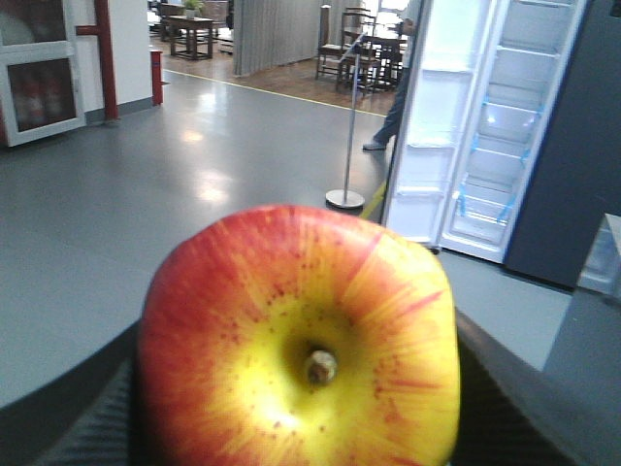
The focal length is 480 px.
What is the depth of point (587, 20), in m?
2.123
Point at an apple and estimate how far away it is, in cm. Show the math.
Pixel: (298, 339)
Edges: (139, 335), (455, 335)
Apparent span = 455 − 139 = 316 px
Real span ≈ 6.2 cm
Distance from the camera = focal length × real span ÷ apparent span = 480 × 6.2 ÷ 316 = 9.4 cm
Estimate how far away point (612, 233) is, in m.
1.108
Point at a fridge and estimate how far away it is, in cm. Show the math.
Pixel: (490, 58)
Edges: (406, 101), (544, 132)
Apparent span = √((544 − 406)² + (132 − 101)²) = 141 px
Real span ≈ 74.4 cm
Distance from the camera = focal length × real span ÷ apparent span = 480 × 74.4 ÷ 141 = 253.3 cm
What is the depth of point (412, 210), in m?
2.653
